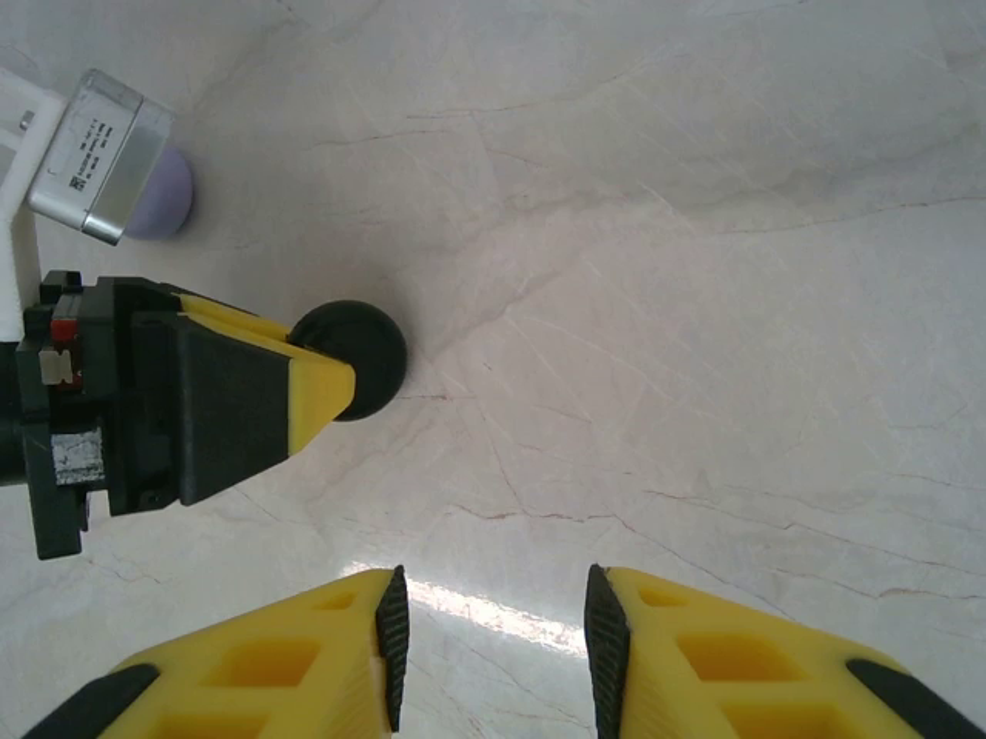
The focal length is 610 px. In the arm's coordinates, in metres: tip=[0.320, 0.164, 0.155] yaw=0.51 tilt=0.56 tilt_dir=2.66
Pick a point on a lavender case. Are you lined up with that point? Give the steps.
Lavender case: pixel (159, 197)
Spot straight below the gripper: (616, 462)
Offset right in the image ≈ -0.206 m
Offset up in the image ≈ 0.117 m
Image right, in the arm's axes = (cos(yaw), sin(yaw)) = (cos(0.51), sin(0.51)) = (0.873, 0.488)
Image up, in the arm's axes = (-sin(yaw), cos(yaw)) = (-0.488, 0.873)
Move = offset right · image right + offset up · image up = -0.206 · (0.873, 0.488) + 0.117 · (-0.488, 0.873) = (-0.237, 0.002) m
Goal = tip + move = (0.320, 0.164) + (-0.237, 0.002) = (0.083, 0.166) m
Length of the move = √((-0.237)² + 0.002²) = 0.237 m
Lined up (within 0.02 m)? 0.237 ≥ 0.02, so no
